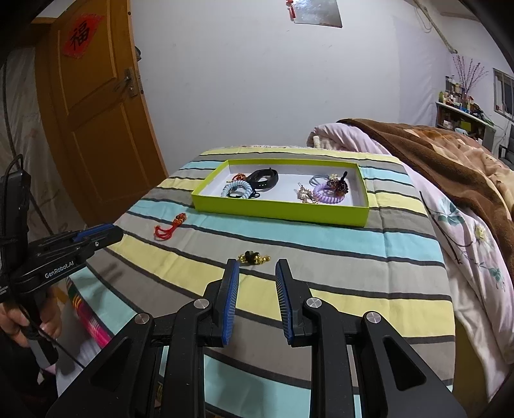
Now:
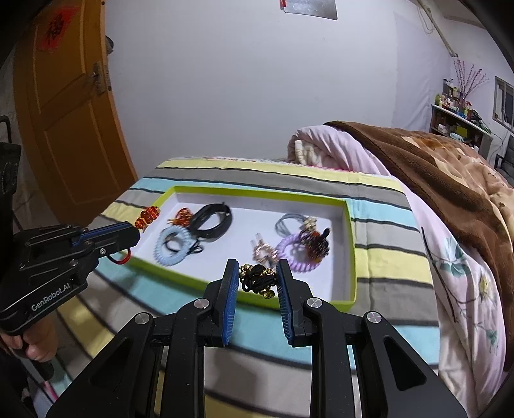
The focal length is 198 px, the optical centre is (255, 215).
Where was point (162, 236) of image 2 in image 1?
[225, 189]
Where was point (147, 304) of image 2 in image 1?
[219, 231]
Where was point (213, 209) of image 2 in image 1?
[262, 173]
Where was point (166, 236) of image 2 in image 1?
[229, 189]
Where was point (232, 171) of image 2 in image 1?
[268, 154]
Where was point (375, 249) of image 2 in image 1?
[380, 192]
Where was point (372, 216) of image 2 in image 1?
[377, 176]
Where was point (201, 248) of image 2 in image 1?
[258, 194]
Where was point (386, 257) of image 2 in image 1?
[388, 197]
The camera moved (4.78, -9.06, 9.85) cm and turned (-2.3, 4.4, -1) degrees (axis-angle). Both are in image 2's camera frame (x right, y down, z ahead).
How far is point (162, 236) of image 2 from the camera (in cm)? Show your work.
In image 1: (225, 189)
Lens distortion: too large to triangulate
Depth ≈ 24.5 cm
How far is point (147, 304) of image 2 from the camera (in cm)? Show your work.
In image 1: (219, 231)
Lens distortion: too large to triangulate
Depth ≈ 18.4 cm
